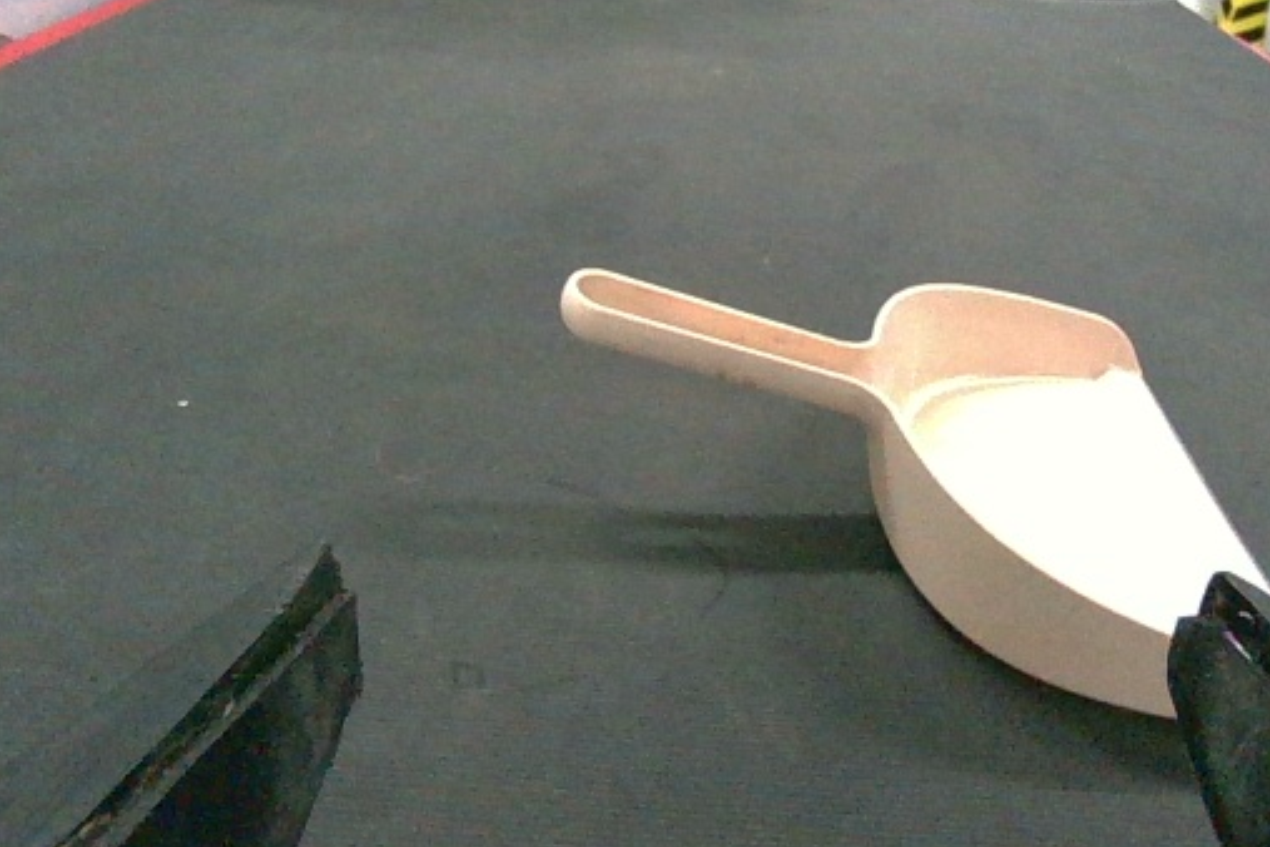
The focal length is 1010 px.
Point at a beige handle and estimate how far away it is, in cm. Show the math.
Position in the image: (614, 311)
Endpoints: (561, 296), (865, 383)
Span in pixels = sqrt((865 - 561)^2 + (383 - 296)^2) = 316 px
True span ≈ 11.8 cm
Distance = focal length * true span / span in pixels = 1010 * 11.8 / 316 = 37.7 cm
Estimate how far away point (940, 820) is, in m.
0.314
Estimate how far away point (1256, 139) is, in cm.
94.0
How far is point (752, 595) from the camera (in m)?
0.389
